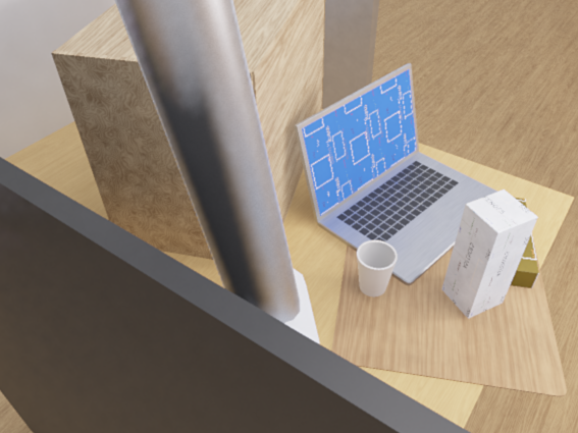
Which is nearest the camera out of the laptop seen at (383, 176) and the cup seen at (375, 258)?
The cup.

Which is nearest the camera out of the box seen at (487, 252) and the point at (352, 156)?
The box seen at (487, 252).

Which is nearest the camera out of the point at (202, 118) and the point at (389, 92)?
The point at (202, 118).

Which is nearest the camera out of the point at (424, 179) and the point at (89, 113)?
The point at (89, 113).

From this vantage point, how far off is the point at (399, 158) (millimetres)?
Approx. 1144 millimetres.

